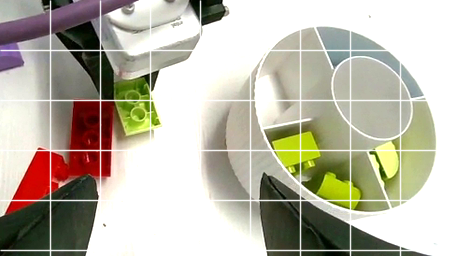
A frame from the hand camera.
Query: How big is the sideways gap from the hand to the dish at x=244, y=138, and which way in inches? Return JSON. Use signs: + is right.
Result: {"right_in": 1.7}
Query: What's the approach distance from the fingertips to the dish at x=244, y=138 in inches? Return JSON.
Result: {"estimate_in": 3.6}
